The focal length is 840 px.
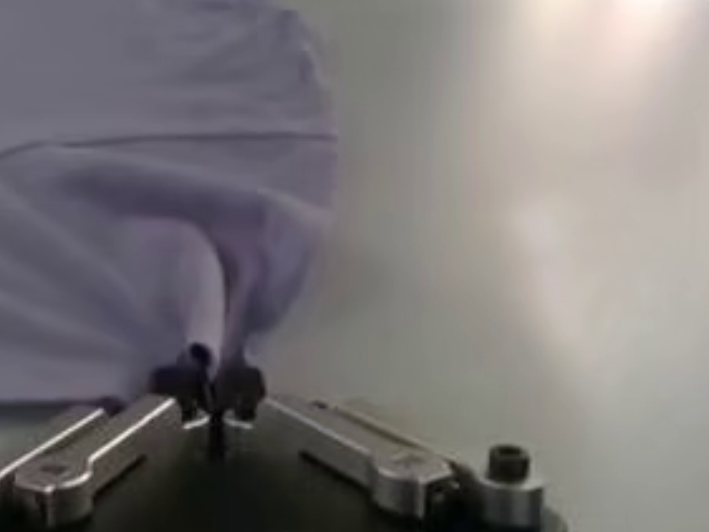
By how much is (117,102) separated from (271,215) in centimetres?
11.5

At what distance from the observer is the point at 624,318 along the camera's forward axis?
28.9cm

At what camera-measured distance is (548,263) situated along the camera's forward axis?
30.6cm

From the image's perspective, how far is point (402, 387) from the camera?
0.248m

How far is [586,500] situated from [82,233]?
0.169 meters

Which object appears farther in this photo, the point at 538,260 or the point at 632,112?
the point at 632,112

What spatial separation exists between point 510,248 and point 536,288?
0.068 ft

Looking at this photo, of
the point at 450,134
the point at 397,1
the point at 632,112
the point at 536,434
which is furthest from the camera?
the point at 397,1

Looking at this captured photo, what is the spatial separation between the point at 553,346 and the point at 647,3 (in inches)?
13.12

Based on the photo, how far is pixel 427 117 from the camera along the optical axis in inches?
14.92

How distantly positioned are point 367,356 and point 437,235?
0.070 metres

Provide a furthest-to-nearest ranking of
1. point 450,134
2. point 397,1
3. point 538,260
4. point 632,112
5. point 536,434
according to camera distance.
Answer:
point 397,1 > point 632,112 > point 450,134 > point 538,260 > point 536,434

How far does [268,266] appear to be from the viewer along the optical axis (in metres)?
0.269

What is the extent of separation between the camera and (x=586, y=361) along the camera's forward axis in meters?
0.270

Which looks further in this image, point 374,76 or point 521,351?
point 374,76

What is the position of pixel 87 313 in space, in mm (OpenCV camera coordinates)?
(-85, 16, 259)

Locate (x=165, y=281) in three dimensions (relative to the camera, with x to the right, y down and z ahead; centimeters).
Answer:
(-6.2, 0.5, 26.8)

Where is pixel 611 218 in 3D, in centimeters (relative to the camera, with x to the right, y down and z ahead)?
(9.3, -1.9, 33.6)

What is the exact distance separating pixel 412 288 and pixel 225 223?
65 mm

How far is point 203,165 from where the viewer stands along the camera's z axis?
319 millimetres

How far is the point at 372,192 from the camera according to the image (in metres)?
0.324

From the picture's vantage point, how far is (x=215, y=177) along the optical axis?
0.289m

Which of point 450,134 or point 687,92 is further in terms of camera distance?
point 687,92
